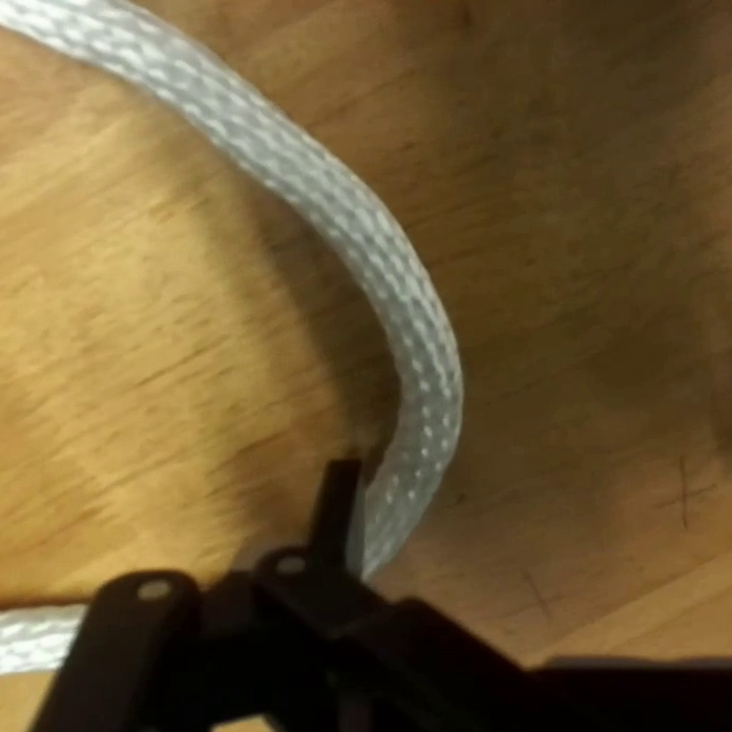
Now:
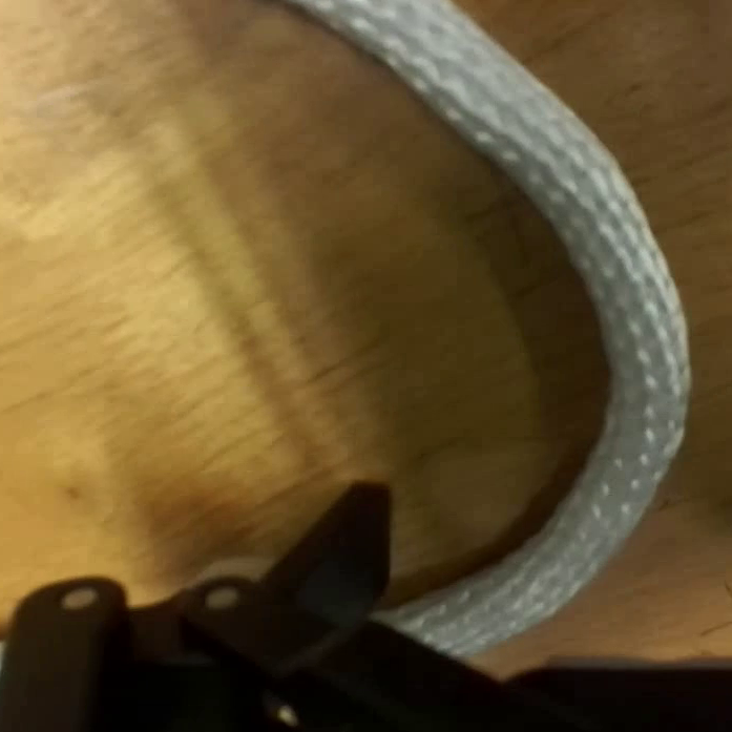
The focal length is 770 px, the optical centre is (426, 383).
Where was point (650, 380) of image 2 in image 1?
[424, 385]
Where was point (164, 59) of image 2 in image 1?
[12, 113]
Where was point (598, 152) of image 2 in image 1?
[364, 196]
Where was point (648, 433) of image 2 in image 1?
[426, 429]
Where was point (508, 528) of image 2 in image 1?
hidden
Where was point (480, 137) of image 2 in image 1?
[267, 183]
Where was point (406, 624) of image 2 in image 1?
on the gripper
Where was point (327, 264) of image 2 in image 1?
[154, 283]
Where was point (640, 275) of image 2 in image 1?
[407, 297]
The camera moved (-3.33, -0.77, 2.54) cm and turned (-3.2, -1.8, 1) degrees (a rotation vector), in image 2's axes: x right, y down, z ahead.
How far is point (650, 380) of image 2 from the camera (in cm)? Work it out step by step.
Same point in image 1: (424, 385)
Lens distortion: small
Without the rotation = (424, 385) rotated by (3.2, 1.8, -1) degrees = (448, 342)
Parallax in x = 448 - 650 = -202 px
Pixels from centre = 448 - 426 = 22 px
Depth = (focal length * move right - pixels from centre * move ahead) / parallax = (770 * (-3.33) - 22 * 2.54) / (-202) = (-2564.1 - 55.88) / (-202) = -2619.98 / (-202) = 13.0 cm
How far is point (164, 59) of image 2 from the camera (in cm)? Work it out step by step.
Same point in image 1: (12, 113)
Lens distortion: small
Without the rotation = (12, 113) rotated by (3.2, 1.8, -1) degrees = (29, 76)
Parallax in x = 29 - 164 = -135 px
Pixels from centre = 29 - 426 = -397 px
Depth = (focal length * move right - pixels from centre * move ahead) / parallax = (770 * (-3.33) - (-397) * 2.54) / (-135) = (-2564.1 - (-1008.38)) / (-135) = -1555.72 / (-135) = 11.5 cm
